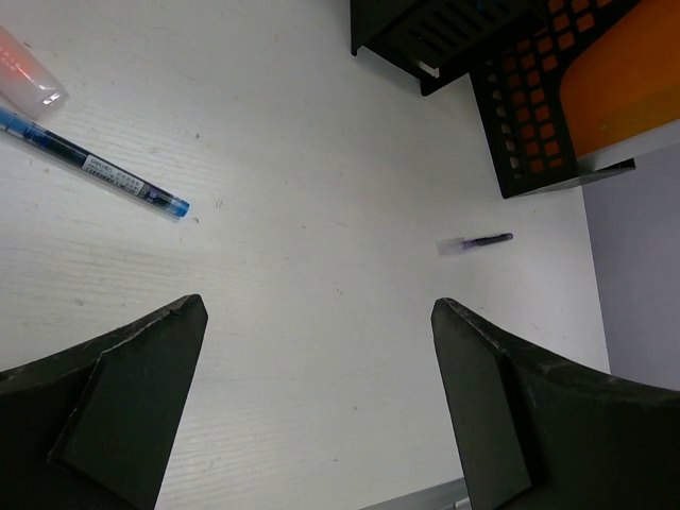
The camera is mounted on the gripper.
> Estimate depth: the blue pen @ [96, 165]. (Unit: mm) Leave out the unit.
217
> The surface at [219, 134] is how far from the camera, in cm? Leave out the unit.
28
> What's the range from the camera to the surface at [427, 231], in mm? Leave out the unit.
403
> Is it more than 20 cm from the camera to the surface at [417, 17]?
yes
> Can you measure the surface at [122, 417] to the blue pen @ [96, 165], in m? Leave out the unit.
0.17
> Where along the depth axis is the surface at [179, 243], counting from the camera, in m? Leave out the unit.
0.25
